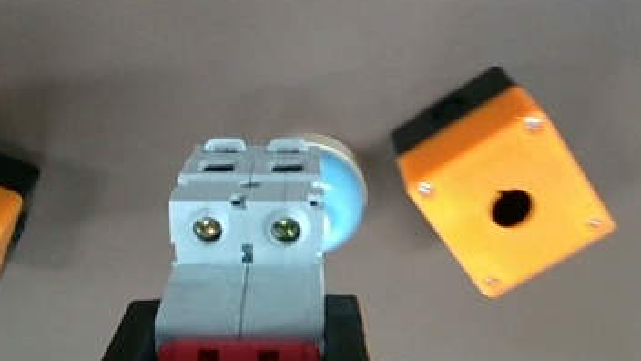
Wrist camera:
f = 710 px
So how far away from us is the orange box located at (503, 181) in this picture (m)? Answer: That's 0.331 m.
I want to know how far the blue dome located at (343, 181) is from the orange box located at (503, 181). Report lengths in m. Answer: Straight line: 0.082 m.
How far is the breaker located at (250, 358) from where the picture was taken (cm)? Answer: About 13.8 cm from the camera.
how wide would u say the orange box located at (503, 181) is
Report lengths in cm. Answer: 7.4 cm wide.
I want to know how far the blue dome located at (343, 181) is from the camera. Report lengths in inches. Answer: 14.6 in or so.
